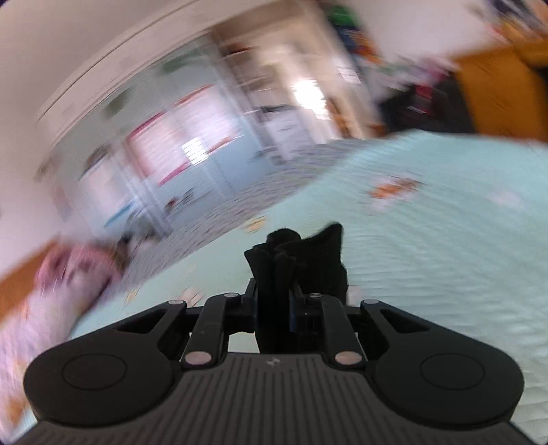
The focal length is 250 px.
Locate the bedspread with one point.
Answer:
(445, 240)

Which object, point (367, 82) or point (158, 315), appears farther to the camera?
point (367, 82)

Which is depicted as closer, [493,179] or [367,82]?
[493,179]

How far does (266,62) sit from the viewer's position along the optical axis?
2547 mm

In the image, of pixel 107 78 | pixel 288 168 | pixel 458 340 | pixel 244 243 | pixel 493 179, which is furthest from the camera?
pixel 107 78

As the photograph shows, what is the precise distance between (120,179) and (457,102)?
106.48 inches

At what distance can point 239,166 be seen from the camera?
7.661 feet

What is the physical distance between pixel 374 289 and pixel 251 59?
9.394 ft

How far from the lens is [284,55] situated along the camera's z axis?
8.434 feet

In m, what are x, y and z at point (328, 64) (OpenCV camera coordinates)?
(0.579, -1.752, 2.386)

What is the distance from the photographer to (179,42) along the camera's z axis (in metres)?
1.85

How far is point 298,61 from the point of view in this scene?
2.62 metres

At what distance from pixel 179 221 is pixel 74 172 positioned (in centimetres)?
133.4

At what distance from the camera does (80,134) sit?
1932 mm

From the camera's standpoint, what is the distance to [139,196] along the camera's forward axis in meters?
2.24

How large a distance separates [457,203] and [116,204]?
2676mm

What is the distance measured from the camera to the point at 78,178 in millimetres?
2050

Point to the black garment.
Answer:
(297, 256)

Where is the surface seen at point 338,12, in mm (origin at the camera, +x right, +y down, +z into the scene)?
(604, -2064, 1803)
